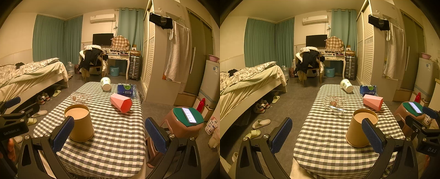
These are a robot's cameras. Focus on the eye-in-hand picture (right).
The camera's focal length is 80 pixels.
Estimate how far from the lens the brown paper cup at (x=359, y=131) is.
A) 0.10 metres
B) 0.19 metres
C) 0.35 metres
B) 0.19 metres
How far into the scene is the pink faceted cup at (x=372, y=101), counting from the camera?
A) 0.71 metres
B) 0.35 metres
B) 0.35 metres
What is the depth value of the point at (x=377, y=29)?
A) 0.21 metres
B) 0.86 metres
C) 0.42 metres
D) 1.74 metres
B) 0.86 metres
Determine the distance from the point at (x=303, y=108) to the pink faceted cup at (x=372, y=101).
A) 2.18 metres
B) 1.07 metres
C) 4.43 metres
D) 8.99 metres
B) 1.07 metres
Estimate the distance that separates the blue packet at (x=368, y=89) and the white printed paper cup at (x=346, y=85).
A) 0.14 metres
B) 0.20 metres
A) 0.14 metres
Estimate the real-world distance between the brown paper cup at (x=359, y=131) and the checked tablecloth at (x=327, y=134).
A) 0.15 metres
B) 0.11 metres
B) 0.11 metres
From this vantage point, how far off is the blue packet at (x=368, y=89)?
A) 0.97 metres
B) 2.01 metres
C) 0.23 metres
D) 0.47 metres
D) 0.47 metres
